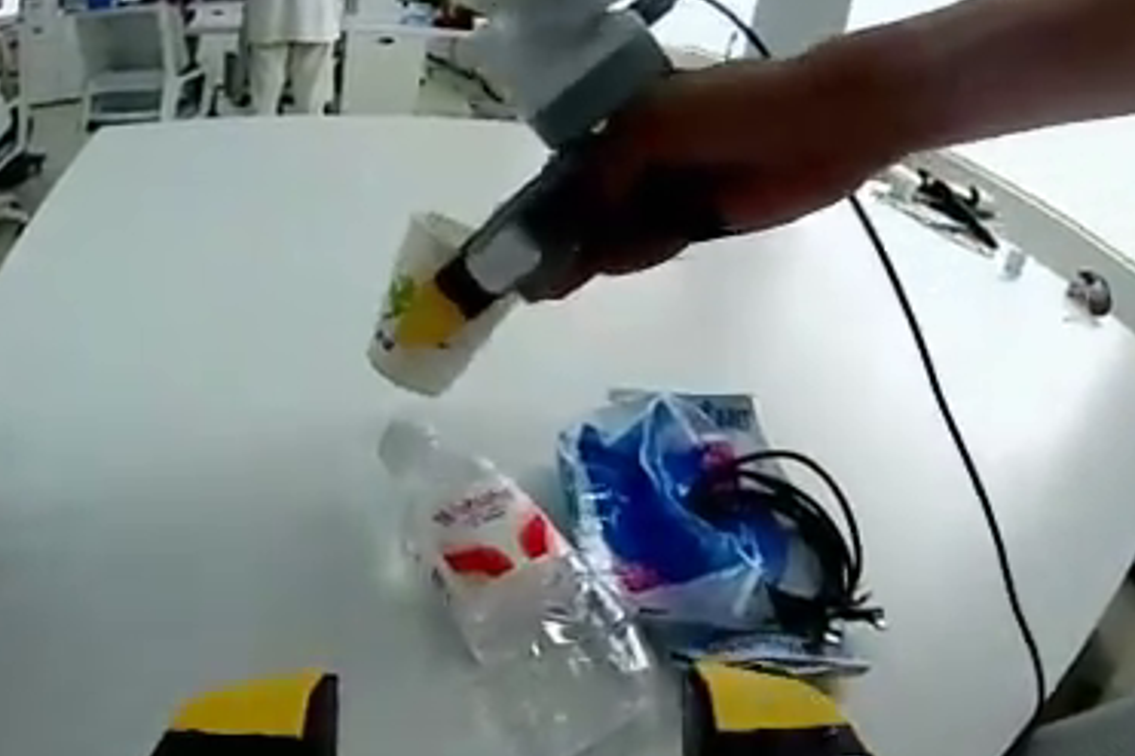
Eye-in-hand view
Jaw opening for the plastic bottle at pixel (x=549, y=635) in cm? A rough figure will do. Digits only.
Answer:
6
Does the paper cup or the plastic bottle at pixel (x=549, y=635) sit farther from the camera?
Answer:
paper cup
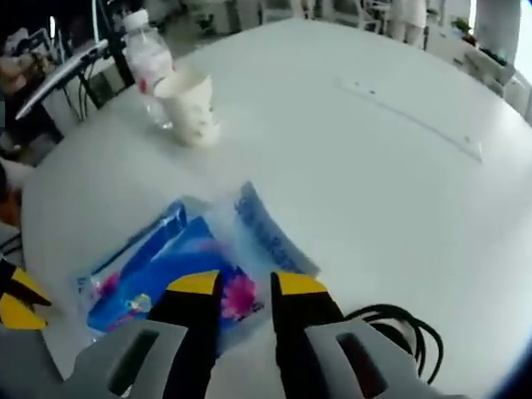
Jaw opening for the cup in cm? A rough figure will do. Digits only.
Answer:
5
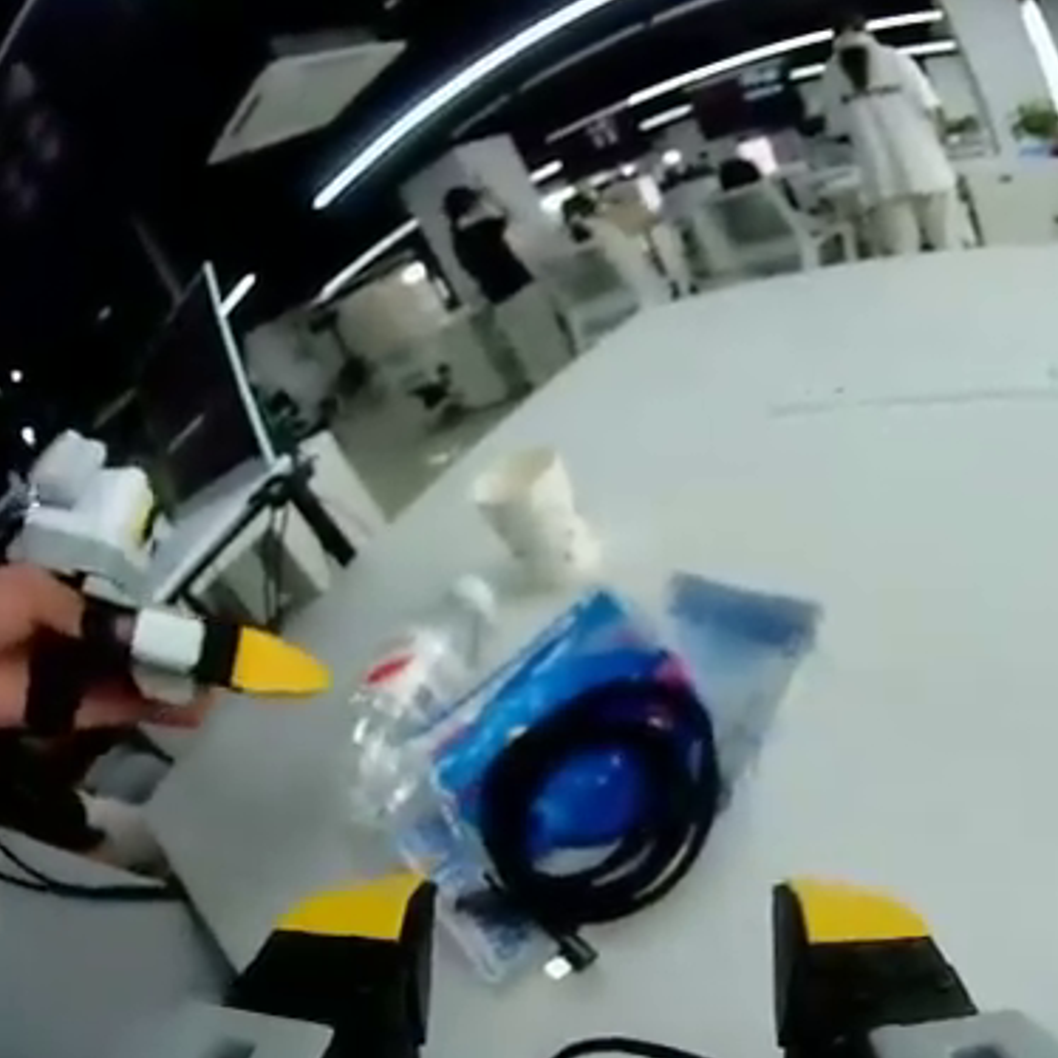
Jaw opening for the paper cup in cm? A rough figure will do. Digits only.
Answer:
5
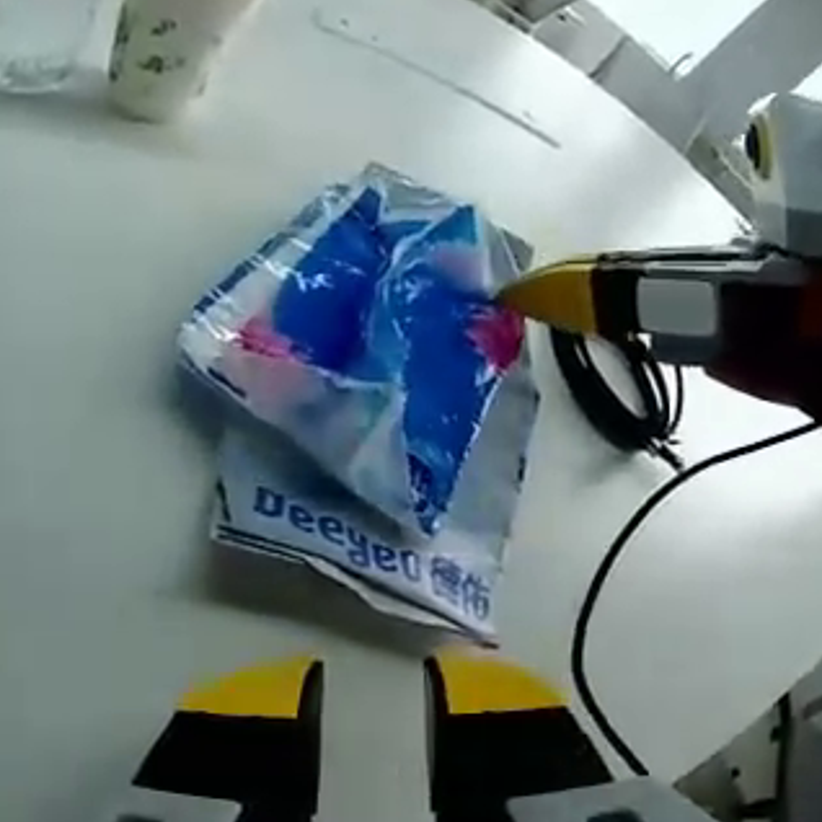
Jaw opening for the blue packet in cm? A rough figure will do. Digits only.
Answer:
11
